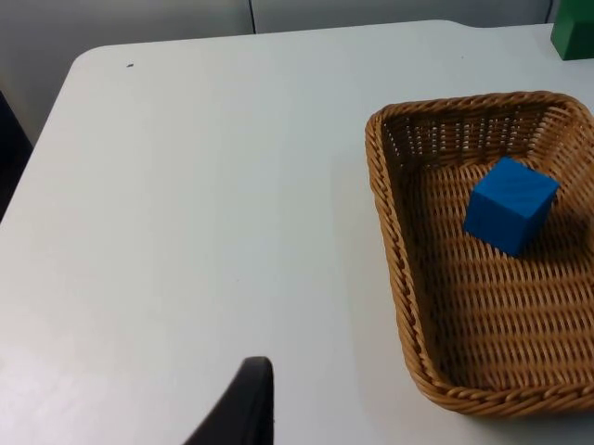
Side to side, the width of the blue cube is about 2.5 in.
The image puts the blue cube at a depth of 17.3 in.
